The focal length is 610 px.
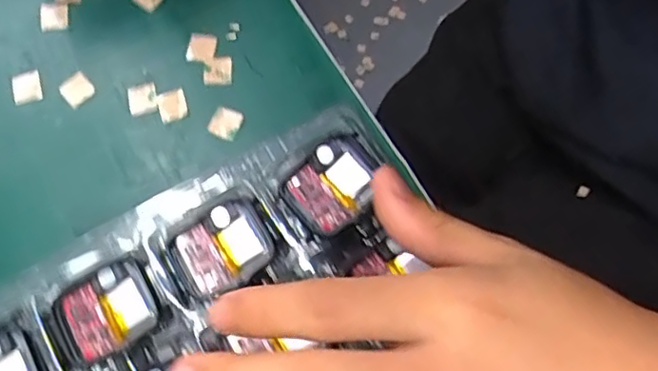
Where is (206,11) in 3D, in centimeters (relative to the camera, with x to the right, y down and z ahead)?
(-7.1, -10.1, 35.2)

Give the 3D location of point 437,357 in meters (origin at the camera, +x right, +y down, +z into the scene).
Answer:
(0.033, 0.052, 0.183)

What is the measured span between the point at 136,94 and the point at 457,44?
0.290m

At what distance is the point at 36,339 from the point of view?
260 millimetres

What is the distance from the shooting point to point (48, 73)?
34.0 cm

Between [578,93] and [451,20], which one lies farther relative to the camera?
[451,20]

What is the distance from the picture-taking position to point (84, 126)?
32.9cm

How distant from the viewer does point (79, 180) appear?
0.324m

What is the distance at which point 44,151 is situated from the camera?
1.072 ft

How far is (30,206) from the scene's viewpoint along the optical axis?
319 millimetres

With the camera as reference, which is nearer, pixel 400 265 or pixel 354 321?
pixel 354 321

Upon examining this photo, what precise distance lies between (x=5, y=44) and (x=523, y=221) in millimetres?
360

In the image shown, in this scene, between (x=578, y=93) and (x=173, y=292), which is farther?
(x=578, y=93)

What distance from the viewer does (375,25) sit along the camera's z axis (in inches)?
46.44

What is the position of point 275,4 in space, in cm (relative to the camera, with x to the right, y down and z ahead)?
(-3.1, -10.5, 35.1)

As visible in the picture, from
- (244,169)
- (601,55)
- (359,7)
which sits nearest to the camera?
(244,169)

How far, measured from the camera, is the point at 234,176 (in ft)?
0.962

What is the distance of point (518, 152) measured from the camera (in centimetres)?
46.2

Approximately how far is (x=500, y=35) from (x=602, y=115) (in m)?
0.116

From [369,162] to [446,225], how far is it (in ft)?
0.241

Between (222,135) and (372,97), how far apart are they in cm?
83.1

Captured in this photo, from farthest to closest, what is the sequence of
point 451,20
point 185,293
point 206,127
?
1. point 451,20
2. point 206,127
3. point 185,293
